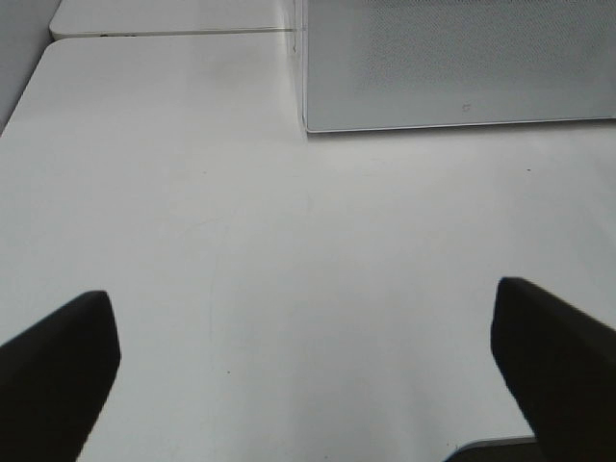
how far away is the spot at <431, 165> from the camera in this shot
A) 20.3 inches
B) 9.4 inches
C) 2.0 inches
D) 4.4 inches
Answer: A) 20.3 inches
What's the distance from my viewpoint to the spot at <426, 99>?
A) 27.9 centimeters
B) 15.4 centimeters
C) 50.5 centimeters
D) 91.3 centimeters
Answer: C) 50.5 centimeters
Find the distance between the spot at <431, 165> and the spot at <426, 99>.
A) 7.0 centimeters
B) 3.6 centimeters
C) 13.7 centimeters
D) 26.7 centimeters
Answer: A) 7.0 centimeters
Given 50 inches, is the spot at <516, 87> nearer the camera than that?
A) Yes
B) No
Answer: A) Yes
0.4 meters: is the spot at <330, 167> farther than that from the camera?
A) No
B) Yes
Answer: B) Yes
